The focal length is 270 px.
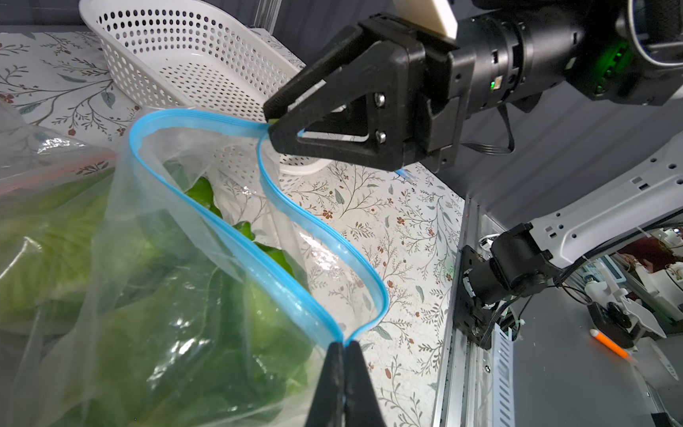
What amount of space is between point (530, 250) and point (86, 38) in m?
0.72

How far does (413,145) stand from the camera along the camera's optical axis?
0.15 m

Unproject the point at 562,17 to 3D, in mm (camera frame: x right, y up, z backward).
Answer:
(127, 105, -148)

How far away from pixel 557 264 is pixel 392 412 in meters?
0.29

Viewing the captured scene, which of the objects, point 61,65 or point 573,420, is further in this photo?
point 573,420

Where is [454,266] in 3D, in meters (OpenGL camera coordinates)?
(0.219, -0.095, -0.516)

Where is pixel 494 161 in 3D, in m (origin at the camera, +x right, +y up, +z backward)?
(0.384, 0.122, -0.664)

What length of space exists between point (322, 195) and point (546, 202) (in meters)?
0.58

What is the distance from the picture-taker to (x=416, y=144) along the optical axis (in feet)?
0.49

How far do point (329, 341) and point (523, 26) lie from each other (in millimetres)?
184

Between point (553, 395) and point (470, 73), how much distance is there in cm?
55.2

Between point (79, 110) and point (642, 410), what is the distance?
1.08 metres

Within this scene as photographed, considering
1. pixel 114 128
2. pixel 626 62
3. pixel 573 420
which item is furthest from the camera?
pixel 573 420

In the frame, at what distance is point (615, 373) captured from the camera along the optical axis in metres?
0.58

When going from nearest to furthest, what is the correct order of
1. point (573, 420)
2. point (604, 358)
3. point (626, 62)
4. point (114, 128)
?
1. point (626, 62)
2. point (114, 128)
3. point (573, 420)
4. point (604, 358)

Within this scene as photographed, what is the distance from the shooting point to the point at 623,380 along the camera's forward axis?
1.888 feet

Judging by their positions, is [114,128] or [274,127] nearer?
[274,127]

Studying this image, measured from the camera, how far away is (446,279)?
0.48m

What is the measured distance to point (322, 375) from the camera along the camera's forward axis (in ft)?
0.26

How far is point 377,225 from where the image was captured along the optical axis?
472 mm

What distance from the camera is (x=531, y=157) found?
62.5 cm

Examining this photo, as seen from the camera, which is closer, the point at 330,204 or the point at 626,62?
the point at 626,62

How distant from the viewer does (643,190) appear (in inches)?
11.79
